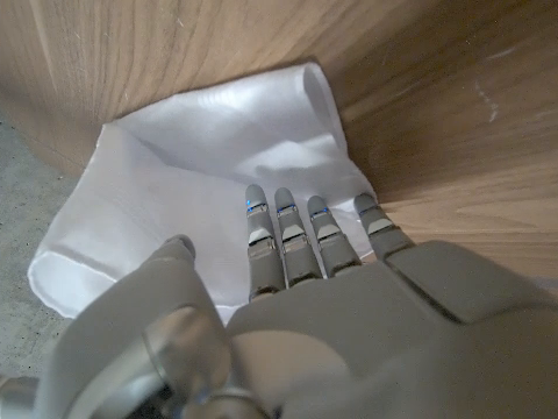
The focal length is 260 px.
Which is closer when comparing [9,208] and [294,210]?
[294,210]

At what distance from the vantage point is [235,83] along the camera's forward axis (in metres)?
0.134

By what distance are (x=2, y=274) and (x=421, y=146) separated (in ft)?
2.800

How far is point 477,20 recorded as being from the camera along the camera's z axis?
0.081m

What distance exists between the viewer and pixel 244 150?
0.524 feet

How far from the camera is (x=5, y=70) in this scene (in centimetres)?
23.1

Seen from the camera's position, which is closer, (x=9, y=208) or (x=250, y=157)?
(x=250, y=157)

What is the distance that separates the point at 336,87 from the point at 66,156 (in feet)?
1.557

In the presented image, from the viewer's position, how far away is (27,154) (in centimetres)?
60.9

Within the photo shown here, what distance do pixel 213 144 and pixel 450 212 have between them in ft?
0.486

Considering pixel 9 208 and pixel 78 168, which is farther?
pixel 9 208

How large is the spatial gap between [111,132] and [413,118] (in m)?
0.191

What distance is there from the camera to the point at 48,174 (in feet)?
2.068

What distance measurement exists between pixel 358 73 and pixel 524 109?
59mm

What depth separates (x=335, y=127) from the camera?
13.0cm

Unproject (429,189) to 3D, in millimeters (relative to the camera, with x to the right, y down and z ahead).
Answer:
(83, -10, 149)

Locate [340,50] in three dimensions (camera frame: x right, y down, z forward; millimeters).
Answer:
(23, -57, 104)

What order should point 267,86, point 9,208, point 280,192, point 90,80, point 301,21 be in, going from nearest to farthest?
point 301,21
point 267,86
point 280,192
point 90,80
point 9,208

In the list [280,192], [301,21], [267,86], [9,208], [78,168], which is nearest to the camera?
[301,21]

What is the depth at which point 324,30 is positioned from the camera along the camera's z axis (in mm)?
99

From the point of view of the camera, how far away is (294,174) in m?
0.157

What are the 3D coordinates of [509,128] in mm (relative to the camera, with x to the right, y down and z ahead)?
(88, -28, 105)

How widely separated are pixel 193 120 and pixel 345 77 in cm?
9.3
